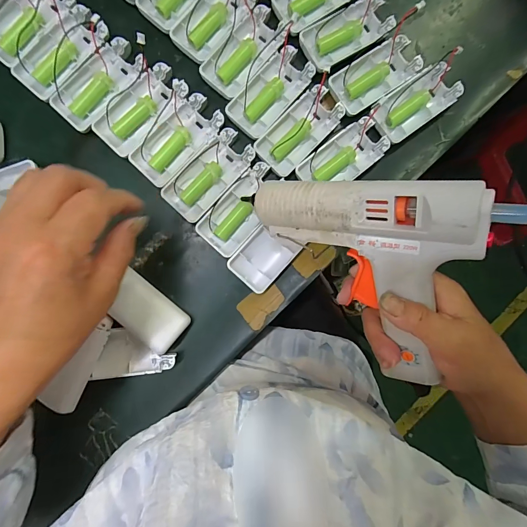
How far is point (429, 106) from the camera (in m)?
0.327
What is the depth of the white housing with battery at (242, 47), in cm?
33.1
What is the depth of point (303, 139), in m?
0.324
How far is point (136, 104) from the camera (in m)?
0.316
